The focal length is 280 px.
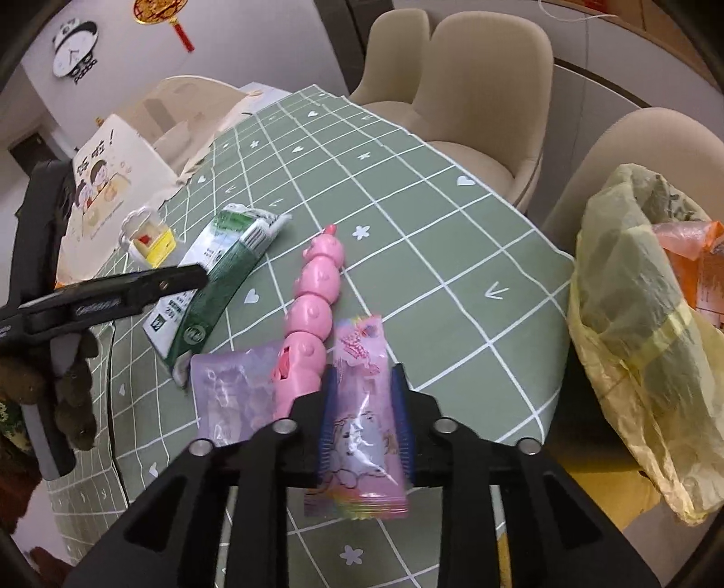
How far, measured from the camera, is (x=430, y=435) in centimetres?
7.5

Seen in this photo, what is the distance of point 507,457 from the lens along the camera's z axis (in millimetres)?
65

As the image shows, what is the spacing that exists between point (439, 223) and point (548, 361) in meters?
0.122

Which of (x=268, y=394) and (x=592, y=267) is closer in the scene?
(x=592, y=267)

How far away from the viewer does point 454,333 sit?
155mm

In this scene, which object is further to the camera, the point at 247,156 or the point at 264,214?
the point at 247,156

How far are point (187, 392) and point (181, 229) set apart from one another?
228 mm

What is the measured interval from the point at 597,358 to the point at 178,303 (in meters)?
0.268

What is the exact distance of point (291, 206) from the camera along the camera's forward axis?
0.249 meters

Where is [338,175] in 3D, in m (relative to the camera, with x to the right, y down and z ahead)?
(-0.023, -0.126, 0.253)

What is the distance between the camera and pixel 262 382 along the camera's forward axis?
0.562 ft

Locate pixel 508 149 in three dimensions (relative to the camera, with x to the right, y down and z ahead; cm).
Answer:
(40.8, -43.4, 61.6)

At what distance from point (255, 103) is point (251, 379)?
2.184ft

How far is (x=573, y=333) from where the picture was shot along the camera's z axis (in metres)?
0.115

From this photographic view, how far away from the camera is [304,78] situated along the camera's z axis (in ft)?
4.736

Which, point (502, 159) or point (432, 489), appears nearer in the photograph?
point (432, 489)

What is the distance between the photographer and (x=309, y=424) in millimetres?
81

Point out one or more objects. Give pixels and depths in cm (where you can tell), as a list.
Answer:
- yellow-green trash bag (643,326)
- purple wrapper (231,389): 17.5 cm
- pink candy wrapper (362,416): 10.6 cm
- pink segmented caterpillar toy (312,308): 15.5 cm
